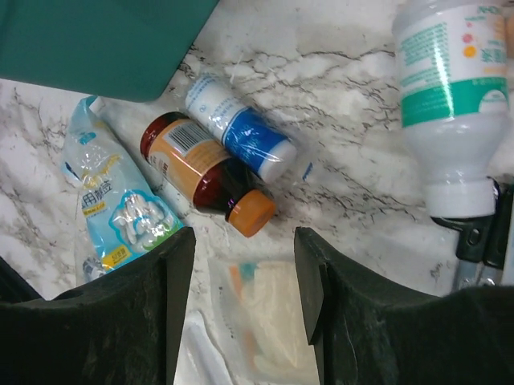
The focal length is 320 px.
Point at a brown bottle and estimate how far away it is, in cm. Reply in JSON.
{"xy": [211, 178], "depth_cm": 19.6}
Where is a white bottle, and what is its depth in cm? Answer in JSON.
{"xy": [450, 40], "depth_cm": 13.0}
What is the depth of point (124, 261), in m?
0.27
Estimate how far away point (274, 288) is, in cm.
21.0
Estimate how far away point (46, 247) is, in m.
0.36
